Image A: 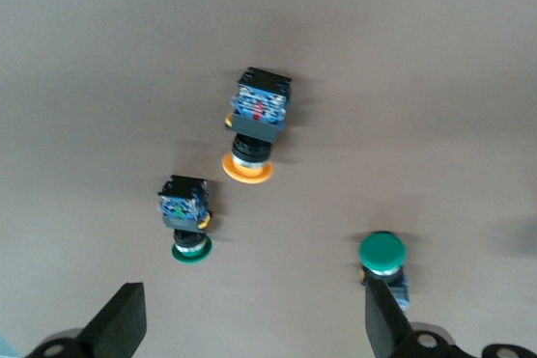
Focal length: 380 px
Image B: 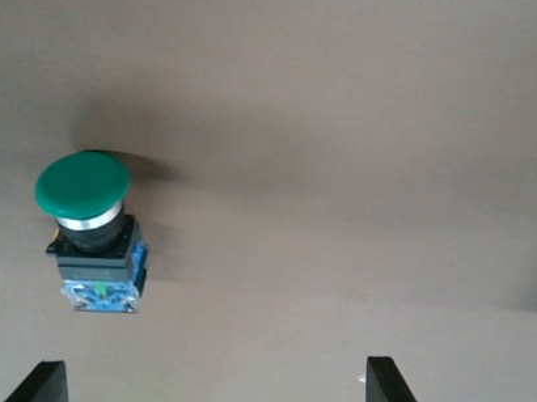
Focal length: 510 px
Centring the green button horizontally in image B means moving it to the right.
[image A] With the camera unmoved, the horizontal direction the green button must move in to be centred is left.
